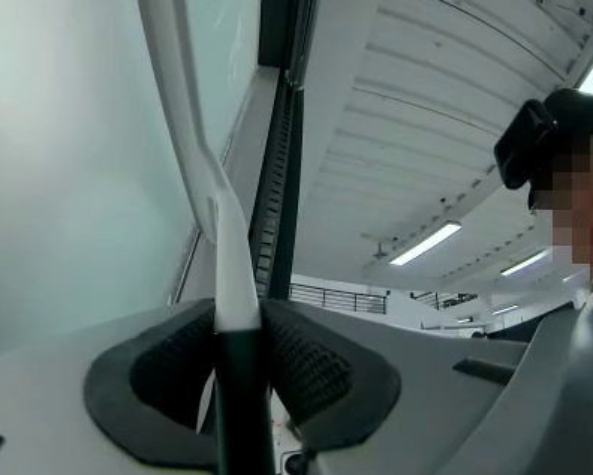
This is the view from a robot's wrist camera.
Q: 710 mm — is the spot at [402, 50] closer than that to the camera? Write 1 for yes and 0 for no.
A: 0
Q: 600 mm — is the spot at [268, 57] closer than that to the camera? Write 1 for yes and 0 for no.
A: 1
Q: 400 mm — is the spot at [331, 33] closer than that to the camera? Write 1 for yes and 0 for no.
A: 0
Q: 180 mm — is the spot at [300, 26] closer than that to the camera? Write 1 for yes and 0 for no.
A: 0
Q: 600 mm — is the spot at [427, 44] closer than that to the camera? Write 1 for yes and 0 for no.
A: 0
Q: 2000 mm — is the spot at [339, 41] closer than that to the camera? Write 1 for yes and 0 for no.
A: 1
